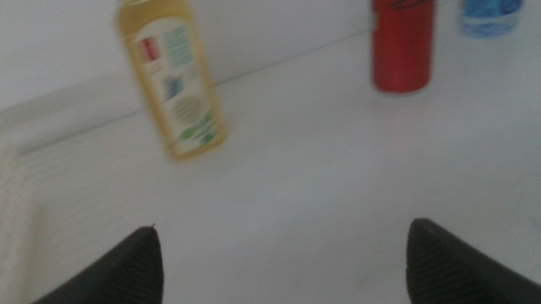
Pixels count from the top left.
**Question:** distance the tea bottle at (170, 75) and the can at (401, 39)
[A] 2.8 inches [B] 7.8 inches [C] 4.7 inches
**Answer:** [B] 7.8 inches

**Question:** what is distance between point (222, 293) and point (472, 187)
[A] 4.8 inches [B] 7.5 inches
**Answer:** [B] 7.5 inches

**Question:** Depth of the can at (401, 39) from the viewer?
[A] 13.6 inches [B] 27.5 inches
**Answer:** [A] 13.6 inches

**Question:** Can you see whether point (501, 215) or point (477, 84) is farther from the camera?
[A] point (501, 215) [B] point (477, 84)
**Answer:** [B] point (477, 84)

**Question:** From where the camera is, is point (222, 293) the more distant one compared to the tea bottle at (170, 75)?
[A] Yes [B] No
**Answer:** [B] No

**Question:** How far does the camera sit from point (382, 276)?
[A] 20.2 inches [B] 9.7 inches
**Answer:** [B] 9.7 inches

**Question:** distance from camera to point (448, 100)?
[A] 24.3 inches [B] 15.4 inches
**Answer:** [B] 15.4 inches

